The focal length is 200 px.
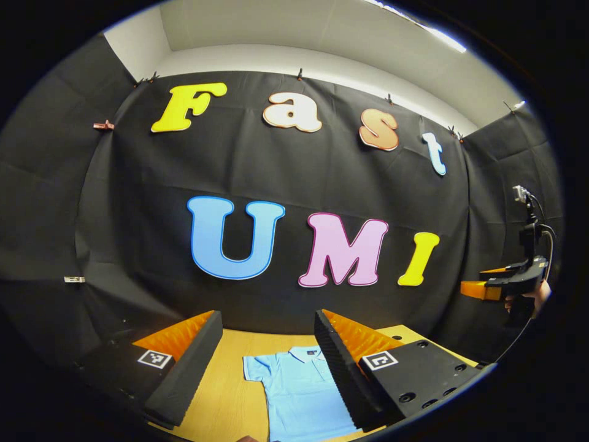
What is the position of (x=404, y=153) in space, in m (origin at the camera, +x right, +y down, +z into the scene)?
(0.509, -0.348, 0.760)

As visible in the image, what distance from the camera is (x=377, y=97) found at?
2.541 ft

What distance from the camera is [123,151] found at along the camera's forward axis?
1.689 feet

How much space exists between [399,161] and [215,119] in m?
0.778

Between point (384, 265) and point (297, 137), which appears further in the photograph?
point (384, 265)

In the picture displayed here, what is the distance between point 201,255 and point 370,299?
0.732 m

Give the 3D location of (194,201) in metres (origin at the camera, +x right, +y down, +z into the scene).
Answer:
(-0.330, -0.075, 0.595)

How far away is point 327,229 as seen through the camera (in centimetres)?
69.9

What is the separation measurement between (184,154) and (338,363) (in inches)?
28.95

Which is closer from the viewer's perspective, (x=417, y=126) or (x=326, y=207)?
(x=326, y=207)

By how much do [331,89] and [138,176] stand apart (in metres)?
0.927

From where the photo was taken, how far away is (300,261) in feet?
2.263

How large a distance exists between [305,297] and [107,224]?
861mm

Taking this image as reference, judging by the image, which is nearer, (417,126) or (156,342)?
(156,342)

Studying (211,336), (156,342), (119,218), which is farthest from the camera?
(119,218)

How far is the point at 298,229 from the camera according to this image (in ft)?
2.226

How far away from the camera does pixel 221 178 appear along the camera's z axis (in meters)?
0.614

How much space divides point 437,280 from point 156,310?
1.417m

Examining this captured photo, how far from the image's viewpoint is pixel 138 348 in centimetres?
5.3

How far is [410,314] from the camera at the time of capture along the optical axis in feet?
2.785

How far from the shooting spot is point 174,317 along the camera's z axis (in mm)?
632

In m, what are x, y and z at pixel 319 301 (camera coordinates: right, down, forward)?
(0.104, 0.358, 0.727)

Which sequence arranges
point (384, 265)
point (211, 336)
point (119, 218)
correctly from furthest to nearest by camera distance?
point (384, 265)
point (119, 218)
point (211, 336)
